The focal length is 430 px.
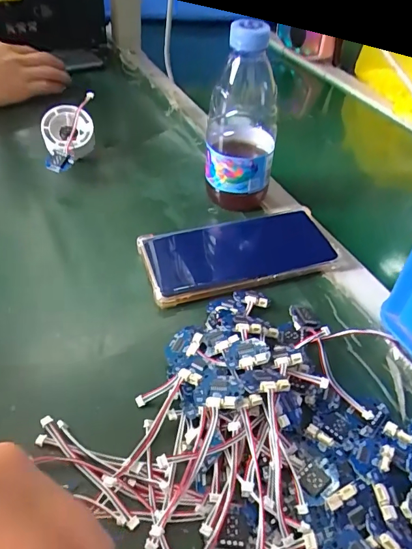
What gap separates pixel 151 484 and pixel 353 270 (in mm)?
245

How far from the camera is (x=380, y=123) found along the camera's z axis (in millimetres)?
745

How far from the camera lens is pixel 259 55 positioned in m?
0.334

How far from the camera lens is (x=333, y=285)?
35.7cm

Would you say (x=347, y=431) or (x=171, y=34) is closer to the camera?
(x=347, y=431)

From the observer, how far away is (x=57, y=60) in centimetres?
53.6

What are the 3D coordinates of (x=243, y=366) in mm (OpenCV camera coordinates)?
(24, 59, 271)

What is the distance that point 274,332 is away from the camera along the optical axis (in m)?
0.307

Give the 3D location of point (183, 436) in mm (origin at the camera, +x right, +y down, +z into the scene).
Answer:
(-14, 97, 256)

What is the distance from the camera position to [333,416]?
0.908 ft

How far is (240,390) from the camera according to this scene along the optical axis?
0.251m

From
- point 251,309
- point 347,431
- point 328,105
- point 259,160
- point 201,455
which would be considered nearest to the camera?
point 201,455

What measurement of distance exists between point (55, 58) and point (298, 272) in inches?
16.24

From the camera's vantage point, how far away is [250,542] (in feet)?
0.732

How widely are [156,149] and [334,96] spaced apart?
53.6 cm

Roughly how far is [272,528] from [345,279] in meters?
0.213

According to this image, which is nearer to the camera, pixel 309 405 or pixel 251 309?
pixel 309 405

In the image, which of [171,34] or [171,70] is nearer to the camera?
[171,34]

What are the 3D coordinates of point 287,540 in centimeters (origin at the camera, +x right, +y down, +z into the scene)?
(4.3, 13.9, 22.3)

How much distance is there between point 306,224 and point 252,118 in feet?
0.411

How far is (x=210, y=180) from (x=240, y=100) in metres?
0.078

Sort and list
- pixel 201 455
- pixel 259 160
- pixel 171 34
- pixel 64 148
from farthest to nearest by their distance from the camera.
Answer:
pixel 171 34 → pixel 64 148 → pixel 259 160 → pixel 201 455

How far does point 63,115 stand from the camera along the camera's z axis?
1.492ft
